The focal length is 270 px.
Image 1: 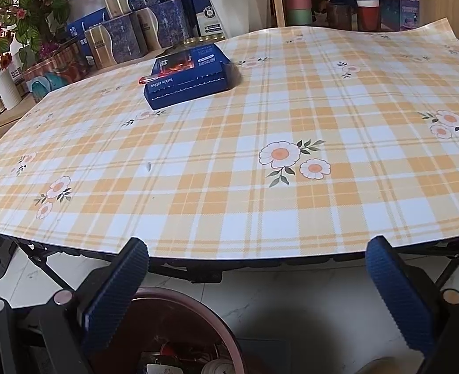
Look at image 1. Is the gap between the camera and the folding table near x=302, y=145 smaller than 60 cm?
yes
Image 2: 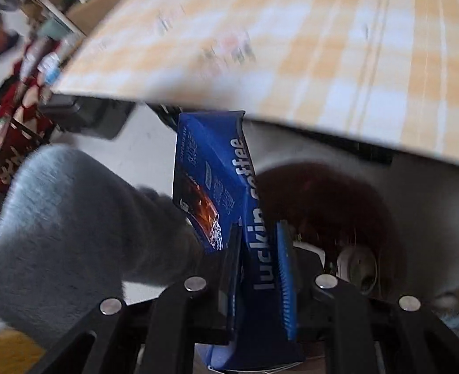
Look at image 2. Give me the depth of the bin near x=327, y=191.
36.4 cm
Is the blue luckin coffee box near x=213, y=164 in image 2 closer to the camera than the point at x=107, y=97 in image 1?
yes
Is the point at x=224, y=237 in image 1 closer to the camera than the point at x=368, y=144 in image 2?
no
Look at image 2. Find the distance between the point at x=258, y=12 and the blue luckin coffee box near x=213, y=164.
22.0 cm
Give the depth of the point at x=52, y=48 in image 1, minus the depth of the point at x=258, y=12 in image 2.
63.3 cm
